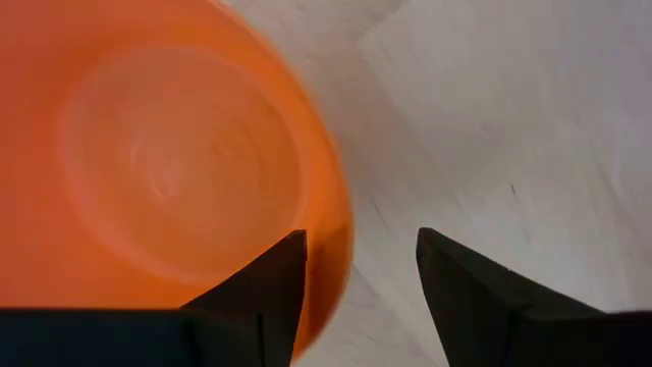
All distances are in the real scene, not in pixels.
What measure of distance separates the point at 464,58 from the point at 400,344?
0.387ft

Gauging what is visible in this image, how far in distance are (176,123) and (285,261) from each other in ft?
0.233

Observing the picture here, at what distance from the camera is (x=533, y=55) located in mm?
100

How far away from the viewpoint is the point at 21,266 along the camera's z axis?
12.1 cm

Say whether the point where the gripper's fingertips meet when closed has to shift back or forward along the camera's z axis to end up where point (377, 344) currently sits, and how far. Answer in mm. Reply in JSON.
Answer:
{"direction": "forward", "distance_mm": 36}

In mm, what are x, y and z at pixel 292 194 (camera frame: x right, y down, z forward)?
(-13, 3, 125)

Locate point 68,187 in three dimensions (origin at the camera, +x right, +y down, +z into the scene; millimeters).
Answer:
(-99, 0, 124)

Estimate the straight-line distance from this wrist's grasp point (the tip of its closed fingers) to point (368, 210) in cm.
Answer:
1.7

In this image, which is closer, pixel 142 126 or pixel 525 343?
pixel 525 343

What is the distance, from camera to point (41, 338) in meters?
0.035

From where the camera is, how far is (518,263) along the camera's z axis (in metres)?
0.125

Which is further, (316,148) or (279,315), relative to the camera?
(316,148)

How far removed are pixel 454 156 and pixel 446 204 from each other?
0.018m

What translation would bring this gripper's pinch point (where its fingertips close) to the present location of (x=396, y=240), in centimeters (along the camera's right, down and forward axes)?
(1.6, 0.2, 1.7)

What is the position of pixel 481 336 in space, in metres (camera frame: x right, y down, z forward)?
(0.032, 0.032, 0.069)

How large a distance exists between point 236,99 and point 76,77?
5.6 cm

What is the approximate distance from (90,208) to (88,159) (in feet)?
0.065

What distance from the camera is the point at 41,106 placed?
0.113 meters

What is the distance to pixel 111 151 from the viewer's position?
0.122 m

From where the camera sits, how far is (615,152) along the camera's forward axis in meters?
0.108

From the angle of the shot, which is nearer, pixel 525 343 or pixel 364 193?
pixel 525 343

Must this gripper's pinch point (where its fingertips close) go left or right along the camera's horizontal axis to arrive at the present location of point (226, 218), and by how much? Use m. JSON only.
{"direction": "left", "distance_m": 0.050}

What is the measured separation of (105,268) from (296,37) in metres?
0.116

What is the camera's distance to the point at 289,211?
0.127 m

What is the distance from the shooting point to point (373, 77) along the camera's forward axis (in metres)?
0.106
